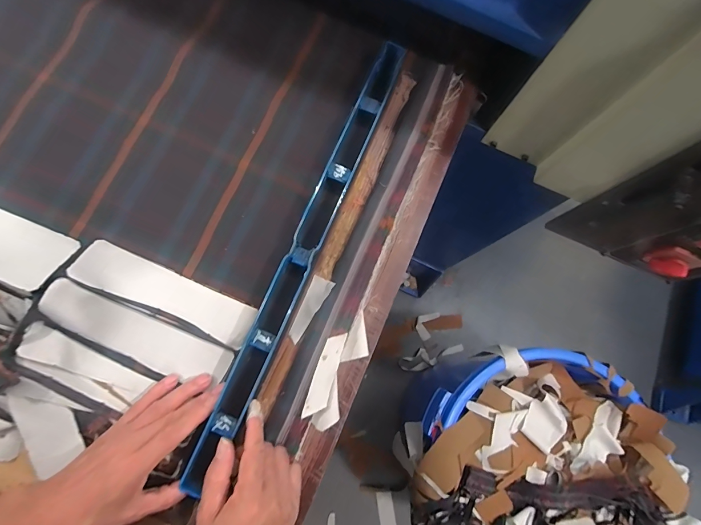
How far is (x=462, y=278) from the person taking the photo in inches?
56.22

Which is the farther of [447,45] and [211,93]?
[447,45]

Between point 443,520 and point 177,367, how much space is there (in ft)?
2.131

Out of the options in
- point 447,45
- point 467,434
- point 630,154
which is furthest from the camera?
point 467,434

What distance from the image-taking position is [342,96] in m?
0.472

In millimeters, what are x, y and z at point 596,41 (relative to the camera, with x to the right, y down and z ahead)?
(256, -230, 363)

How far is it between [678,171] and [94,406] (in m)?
0.720

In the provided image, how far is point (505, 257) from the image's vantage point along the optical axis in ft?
4.528

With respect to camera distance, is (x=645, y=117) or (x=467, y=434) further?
(x=467, y=434)

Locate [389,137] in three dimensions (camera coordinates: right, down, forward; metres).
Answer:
(0.052, -0.170, 0.474)

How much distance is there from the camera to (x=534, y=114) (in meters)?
0.478

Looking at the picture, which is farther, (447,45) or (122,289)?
(447,45)

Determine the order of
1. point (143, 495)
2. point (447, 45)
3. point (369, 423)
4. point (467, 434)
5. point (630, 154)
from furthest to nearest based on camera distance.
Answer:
point (369, 423), point (467, 434), point (447, 45), point (630, 154), point (143, 495)

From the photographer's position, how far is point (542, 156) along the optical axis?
53.0cm

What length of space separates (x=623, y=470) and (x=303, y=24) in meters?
1.088

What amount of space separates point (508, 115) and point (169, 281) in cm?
50.2

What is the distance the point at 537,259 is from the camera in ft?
4.551

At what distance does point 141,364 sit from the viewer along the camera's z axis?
38.8 centimetres

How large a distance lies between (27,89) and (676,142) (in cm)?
77.8

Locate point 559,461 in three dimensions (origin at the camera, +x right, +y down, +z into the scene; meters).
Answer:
(0.453, 0.432, 0.760)

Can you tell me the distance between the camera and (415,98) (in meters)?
0.477

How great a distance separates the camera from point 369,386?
1347mm

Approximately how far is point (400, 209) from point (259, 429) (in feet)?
0.977
